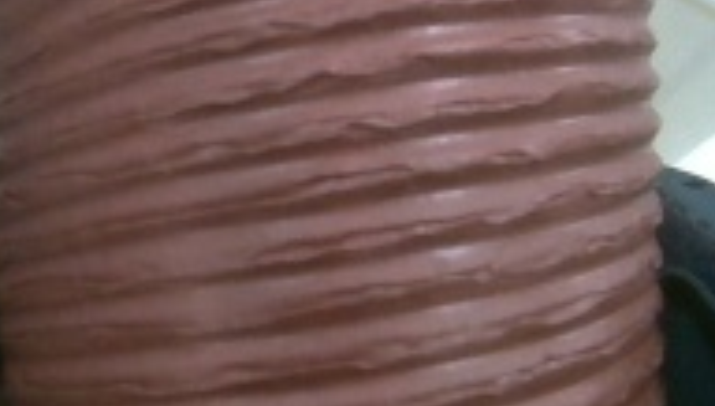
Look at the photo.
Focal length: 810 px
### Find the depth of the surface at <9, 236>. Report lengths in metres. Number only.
0.064

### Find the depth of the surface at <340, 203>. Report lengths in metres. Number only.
0.054

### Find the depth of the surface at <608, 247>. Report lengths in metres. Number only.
0.065

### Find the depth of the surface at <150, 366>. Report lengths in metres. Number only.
0.057

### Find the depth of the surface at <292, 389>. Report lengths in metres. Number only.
0.055

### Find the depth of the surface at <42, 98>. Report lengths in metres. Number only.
0.059

